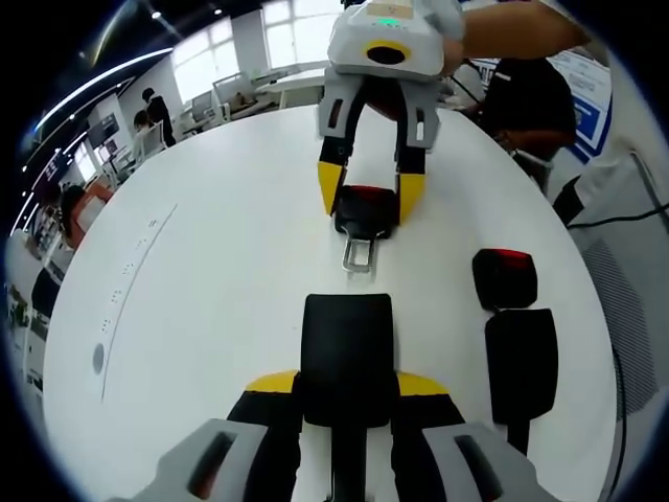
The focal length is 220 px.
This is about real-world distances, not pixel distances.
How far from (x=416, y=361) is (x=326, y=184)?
6.10 inches

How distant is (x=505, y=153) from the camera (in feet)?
0.99

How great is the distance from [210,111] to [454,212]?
371.1cm

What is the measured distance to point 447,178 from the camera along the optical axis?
24.0cm

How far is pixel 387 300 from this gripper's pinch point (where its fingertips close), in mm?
44

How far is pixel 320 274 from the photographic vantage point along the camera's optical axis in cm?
17.0

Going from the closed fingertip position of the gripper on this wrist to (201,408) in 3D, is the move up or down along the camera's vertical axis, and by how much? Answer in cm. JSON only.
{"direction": "down", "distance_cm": 4.4}

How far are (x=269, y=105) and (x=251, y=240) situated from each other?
247.5cm

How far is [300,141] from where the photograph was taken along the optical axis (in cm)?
32.0

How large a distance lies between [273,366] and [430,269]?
0.14 meters

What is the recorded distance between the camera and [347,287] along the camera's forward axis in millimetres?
162

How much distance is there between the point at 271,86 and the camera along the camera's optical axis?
134.2 cm

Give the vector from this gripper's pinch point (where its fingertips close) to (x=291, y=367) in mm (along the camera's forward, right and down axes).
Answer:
(15, -38, 8)

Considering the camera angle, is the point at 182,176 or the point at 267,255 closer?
the point at 267,255

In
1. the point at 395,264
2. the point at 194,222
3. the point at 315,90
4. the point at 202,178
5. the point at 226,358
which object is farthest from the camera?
the point at 315,90

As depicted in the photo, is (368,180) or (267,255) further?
(368,180)

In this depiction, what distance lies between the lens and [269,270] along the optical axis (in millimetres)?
175

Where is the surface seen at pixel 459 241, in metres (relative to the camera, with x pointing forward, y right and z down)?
(0.182, 0.105, -0.023)

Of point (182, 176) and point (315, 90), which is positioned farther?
point (315, 90)

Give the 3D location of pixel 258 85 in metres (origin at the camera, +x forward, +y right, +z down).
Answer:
(1.807, -1.013, -2.128)

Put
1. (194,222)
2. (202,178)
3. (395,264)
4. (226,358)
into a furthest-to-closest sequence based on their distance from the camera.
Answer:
(202,178)
(194,222)
(395,264)
(226,358)

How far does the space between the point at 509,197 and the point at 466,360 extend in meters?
0.23

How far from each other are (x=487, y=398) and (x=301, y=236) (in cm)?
19.8

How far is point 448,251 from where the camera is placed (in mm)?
176

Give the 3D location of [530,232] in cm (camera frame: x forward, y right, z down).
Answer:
(18.5, 21.2, -3.8)

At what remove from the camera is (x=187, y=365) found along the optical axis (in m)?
0.13

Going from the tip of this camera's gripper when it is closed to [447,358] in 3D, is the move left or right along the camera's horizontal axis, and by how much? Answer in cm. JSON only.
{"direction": "right", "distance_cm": 6.5}
